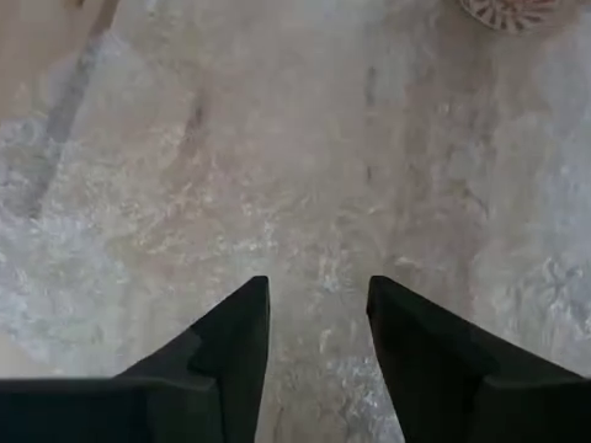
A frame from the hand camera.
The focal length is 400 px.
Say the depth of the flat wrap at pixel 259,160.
Approx. 14.5 cm
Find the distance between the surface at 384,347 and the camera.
Approx. 9.3 cm
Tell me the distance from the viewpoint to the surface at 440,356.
Approx. 6.9 cm
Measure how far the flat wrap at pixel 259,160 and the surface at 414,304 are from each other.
Approx. 8.2 cm
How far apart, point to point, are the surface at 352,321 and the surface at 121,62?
Approx. 13.1 cm
